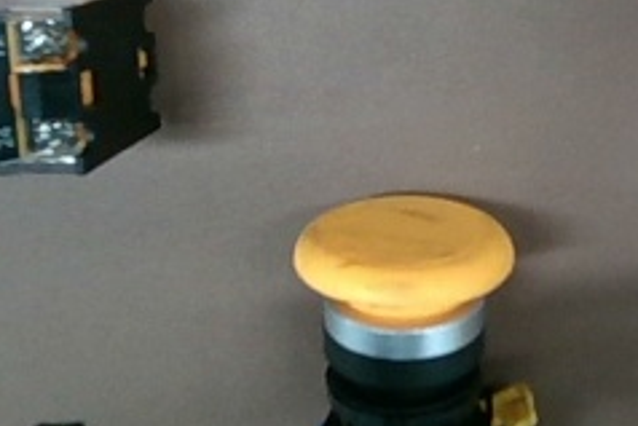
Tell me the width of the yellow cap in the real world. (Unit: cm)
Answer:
3.8 cm
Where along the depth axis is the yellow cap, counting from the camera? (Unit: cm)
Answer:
17.7 cm
